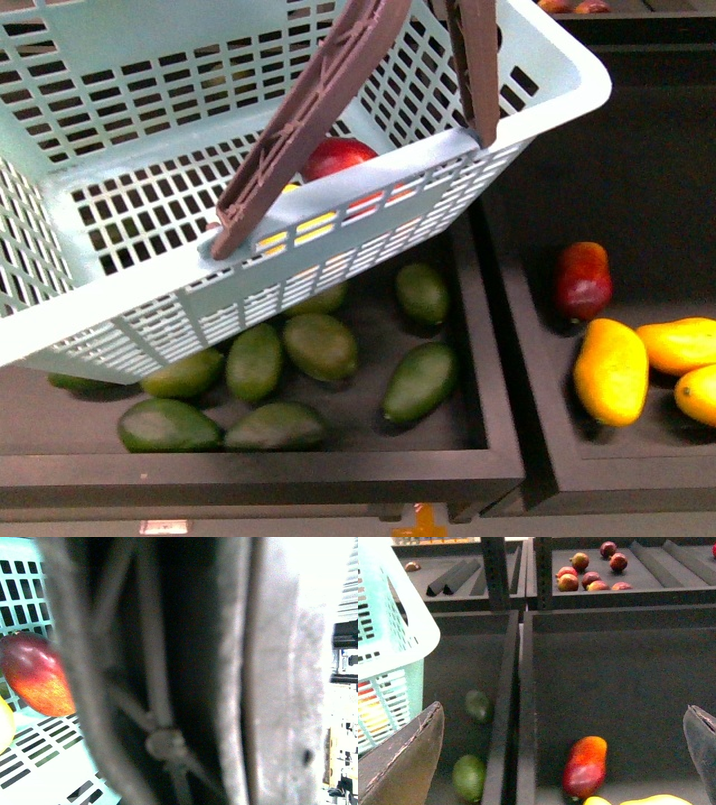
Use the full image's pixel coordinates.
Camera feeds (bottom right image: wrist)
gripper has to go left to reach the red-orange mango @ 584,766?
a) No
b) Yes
a
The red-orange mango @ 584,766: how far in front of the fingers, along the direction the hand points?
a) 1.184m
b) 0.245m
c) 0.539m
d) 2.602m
b
